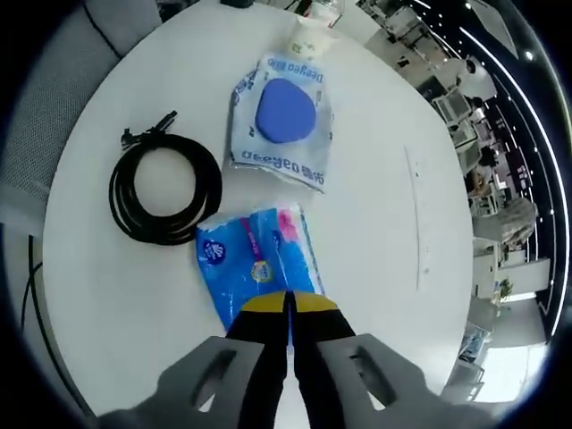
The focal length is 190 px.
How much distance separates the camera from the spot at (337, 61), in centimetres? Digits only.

32.1

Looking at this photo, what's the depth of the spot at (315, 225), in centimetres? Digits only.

20.3

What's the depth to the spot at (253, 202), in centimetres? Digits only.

18.0

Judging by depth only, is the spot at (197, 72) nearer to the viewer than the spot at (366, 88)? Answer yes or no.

yes

